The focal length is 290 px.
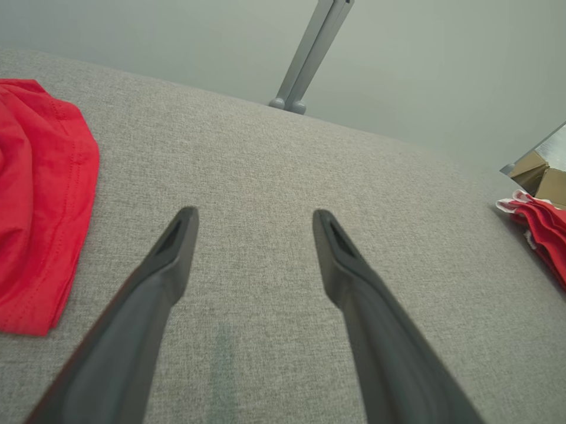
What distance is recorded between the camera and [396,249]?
0.262 metres

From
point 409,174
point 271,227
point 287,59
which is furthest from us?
point 287,59

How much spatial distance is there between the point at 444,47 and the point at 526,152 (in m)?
0.607

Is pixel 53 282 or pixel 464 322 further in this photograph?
pixel 464 322

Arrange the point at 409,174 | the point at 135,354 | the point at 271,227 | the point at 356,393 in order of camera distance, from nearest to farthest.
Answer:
1. the point at 135,354
2. the point at 356,393
3. the point at 271,227
4. the point at 409,174

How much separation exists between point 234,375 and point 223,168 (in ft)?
0.491

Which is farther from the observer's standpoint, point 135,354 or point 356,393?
point 356,393

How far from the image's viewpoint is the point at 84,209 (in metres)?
0.151

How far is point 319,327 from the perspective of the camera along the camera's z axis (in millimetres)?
183

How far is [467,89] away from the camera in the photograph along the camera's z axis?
75.8 centimetres

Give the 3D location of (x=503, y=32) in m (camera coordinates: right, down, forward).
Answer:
(0.483, -0.394, 0.650)

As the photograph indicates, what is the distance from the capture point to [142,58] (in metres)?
0.484

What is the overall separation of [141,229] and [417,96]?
0.770m

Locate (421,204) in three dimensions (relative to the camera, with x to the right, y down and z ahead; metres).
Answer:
(0.151, -0.009, 0.335)

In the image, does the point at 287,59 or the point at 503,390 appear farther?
the point at 287,59

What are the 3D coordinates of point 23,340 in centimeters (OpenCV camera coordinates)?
(-11.3, 5.7, 11.1)

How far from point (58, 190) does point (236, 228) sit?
0.112 m

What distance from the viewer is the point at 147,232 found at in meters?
0.167

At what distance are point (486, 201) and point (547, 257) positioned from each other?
0.317 ft

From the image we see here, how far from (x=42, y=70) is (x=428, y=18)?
680 mm

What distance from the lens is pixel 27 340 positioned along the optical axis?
112mm

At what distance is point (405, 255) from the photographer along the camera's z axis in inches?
10.33

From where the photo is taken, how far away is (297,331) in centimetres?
17.4
